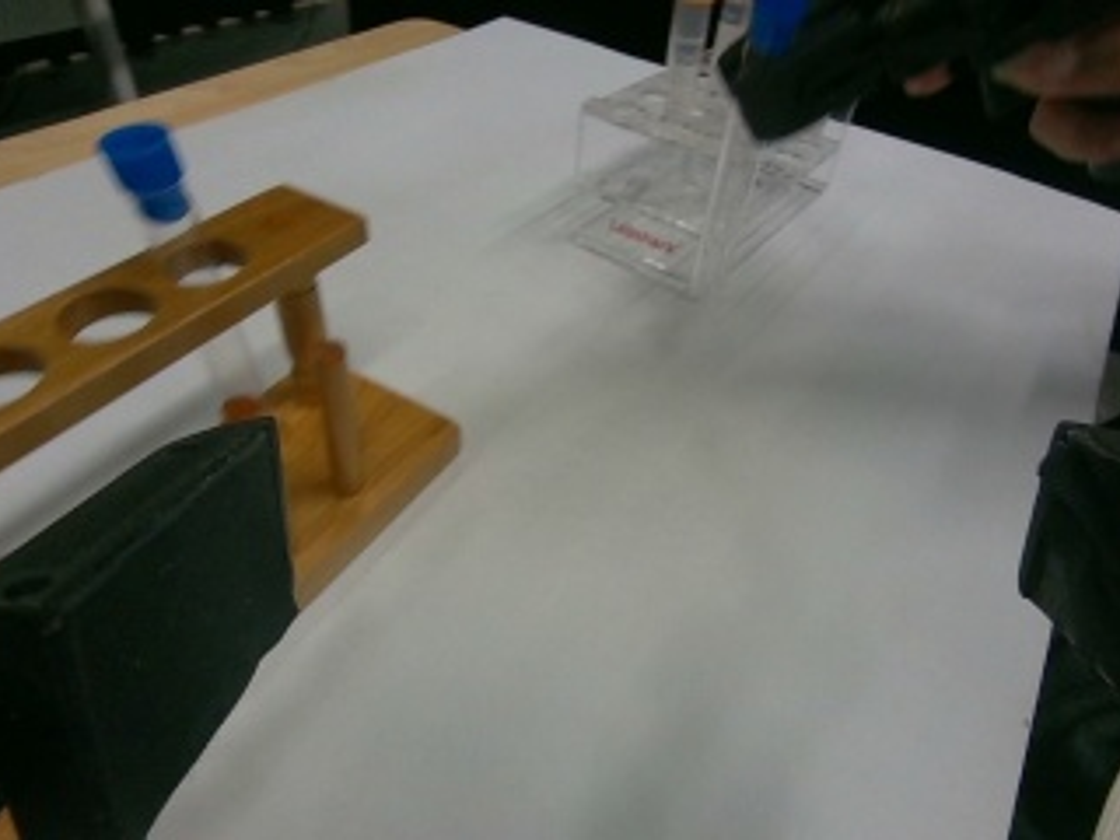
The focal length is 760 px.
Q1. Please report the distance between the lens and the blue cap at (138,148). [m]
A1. 0.174 m

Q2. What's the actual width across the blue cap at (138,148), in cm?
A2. 1.4 cm

